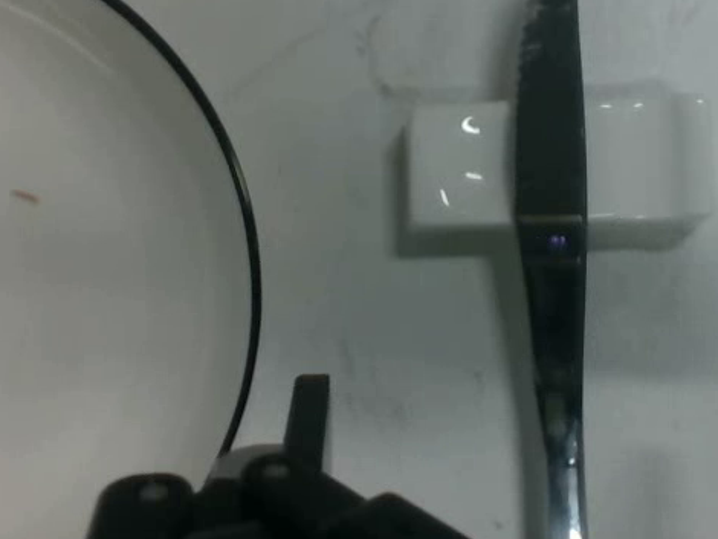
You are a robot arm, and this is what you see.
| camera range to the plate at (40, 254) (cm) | 23.7 |
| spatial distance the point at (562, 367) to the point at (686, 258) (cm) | 4.2 |
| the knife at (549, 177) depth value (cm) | 20.9 |
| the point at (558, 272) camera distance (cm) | 21.1 |
